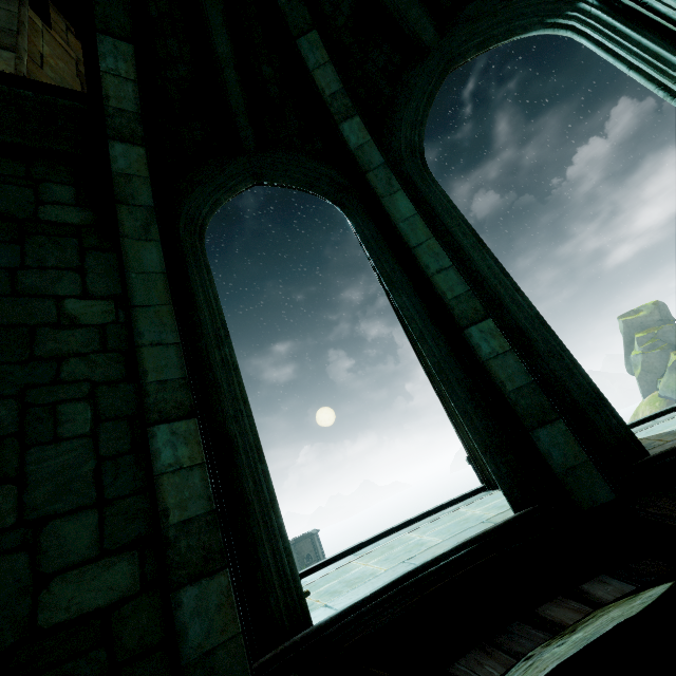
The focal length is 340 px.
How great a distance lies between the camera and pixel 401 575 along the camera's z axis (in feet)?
9.62

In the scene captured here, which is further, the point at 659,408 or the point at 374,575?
the point at 659,408

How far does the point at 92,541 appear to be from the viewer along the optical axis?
229 cm

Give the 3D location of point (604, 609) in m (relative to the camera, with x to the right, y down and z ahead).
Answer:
(1.76, 1.80, 2.23)

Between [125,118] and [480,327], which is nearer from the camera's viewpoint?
[480,327]

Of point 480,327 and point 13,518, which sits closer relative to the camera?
point 13,518

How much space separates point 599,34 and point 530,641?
602cm

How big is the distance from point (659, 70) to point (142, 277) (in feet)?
18.9

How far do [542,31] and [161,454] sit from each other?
653cm

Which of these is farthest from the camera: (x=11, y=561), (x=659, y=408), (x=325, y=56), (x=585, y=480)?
(x=659, y=408)

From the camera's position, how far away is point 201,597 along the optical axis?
2320 millimetres

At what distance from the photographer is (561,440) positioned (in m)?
3.14

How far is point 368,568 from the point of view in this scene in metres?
4.20

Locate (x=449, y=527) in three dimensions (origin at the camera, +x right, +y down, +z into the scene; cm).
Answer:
(148, 252, 449)

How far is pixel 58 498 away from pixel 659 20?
6.71 metres

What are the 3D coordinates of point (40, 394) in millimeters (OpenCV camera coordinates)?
(-2304, 438, 2619)

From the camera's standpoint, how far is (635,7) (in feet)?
11.5

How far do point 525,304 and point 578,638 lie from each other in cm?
301

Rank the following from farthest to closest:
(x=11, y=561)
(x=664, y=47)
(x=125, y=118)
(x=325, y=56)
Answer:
(x=325, y=56)
(x=125, y=118)
(x=664, y=47)
(x=11, y=561)

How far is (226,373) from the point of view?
3654mm

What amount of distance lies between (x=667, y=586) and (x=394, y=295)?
3442 mm

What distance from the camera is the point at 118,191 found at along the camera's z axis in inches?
151

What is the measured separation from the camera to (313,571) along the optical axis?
5.79 metres
